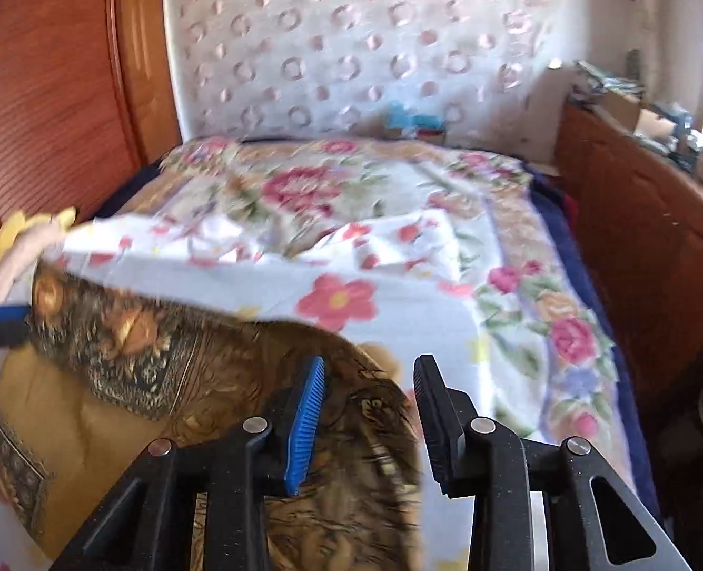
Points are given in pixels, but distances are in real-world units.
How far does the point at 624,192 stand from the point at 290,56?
1926 mm

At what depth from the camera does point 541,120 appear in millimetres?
1612

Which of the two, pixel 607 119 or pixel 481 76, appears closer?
pixel 607 119

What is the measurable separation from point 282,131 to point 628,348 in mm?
2271

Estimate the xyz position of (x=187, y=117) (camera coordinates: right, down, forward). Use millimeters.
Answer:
(-1211, -1220, 1961)

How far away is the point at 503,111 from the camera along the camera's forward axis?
1.633 m

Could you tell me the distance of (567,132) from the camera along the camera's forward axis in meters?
1.466

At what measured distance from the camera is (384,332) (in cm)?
35.6

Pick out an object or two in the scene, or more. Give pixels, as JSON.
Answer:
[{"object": "wooden wardrobe", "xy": [44, 83]}]

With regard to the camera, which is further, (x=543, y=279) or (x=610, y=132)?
(x=610, y=132)

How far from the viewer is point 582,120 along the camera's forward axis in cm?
128.6

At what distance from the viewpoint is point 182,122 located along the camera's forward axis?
1972 mm

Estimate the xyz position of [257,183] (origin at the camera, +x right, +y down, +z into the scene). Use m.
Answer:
(-0.344, -0.371, 1.128)

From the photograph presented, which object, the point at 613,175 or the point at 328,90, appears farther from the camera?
the point at 328,90

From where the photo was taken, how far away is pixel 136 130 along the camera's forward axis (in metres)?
1.061

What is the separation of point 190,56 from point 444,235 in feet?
6.907

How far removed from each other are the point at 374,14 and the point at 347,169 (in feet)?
3.677

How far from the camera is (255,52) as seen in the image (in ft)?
5.268
